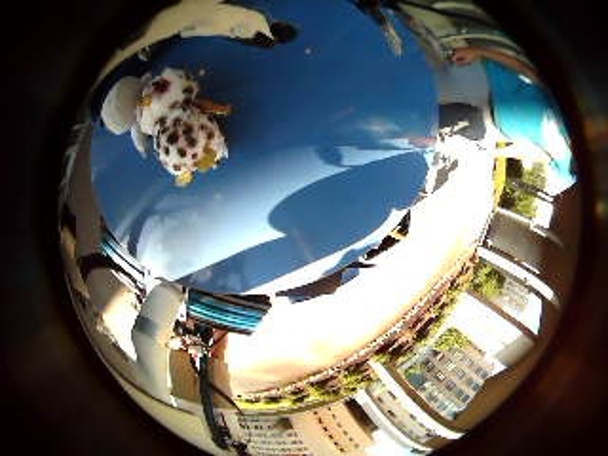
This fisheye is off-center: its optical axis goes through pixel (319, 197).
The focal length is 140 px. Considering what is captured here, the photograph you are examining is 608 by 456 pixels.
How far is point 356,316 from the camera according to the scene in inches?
75.54

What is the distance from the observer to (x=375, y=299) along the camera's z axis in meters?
1.98

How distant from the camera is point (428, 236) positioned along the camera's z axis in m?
2.23

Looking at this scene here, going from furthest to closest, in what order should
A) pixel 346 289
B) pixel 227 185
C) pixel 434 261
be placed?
pixel 434 261
pixel 346 289
pixel 227 185

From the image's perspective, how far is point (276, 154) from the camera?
0.21 metres

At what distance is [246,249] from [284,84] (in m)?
0.29

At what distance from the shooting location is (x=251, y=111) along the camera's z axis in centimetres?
18.0

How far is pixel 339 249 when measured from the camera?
0.32 m

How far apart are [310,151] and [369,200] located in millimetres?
170

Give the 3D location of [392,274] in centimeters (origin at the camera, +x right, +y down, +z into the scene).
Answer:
(120.2, 103.5, 200.9)

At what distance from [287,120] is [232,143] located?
0.09 meters

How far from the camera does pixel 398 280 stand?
2131 mm

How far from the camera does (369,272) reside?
1.74 meters

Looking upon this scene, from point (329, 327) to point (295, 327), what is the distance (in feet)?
1.97

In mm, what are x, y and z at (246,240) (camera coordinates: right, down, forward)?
(-126, 55, 236)

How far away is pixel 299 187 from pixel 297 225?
2.77 inches

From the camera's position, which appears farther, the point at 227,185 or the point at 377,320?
the point at 377,320

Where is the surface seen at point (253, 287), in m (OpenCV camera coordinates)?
(-0.135, 0.167, 0.269)

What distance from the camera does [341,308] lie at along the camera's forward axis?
1698mm

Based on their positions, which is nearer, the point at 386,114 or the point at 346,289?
the point at 386,114

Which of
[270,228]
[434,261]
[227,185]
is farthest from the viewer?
[434,261]

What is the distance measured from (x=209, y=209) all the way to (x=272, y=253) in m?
0.14

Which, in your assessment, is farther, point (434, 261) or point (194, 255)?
point (434, 261)
